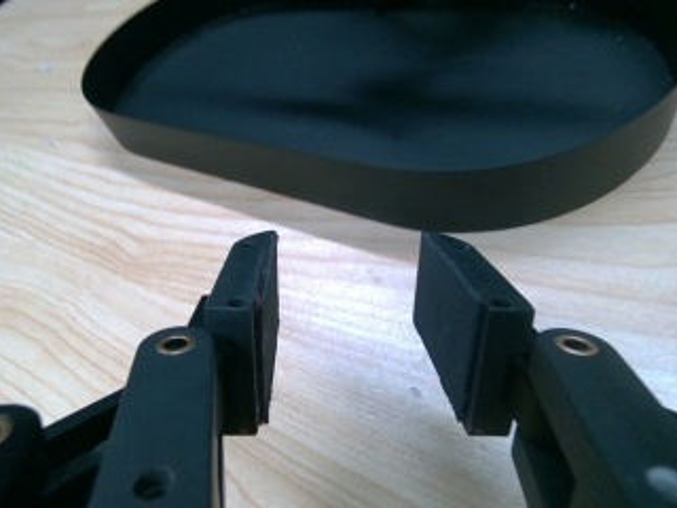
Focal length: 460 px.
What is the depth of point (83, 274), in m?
0.20
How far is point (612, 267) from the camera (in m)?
0.14
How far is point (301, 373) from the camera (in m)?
0.14
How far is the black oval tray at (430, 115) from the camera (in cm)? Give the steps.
True size ≈ 23.5 cm
Edge pixels: (100, 115), (671, 115)
Size in pixels = 671 − 100 = 571 px
Distance = focal length × true size ÷ size in pixels = 460 × 23.5 ÷ 571 = 18.9 cm
